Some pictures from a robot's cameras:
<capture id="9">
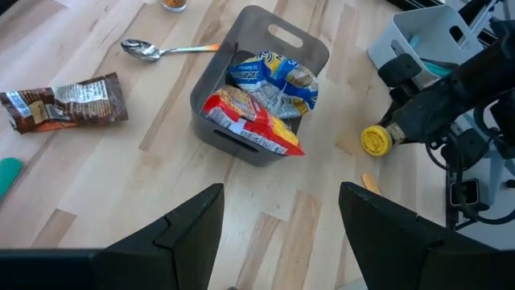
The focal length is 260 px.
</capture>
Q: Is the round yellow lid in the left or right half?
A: Right
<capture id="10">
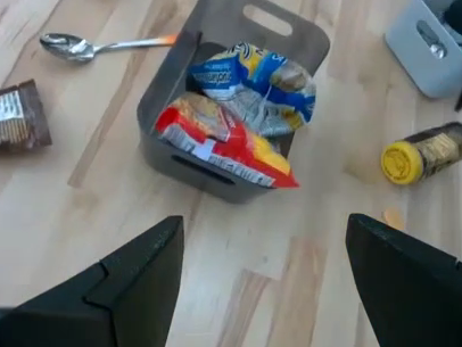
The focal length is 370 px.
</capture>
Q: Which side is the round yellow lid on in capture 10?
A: Right
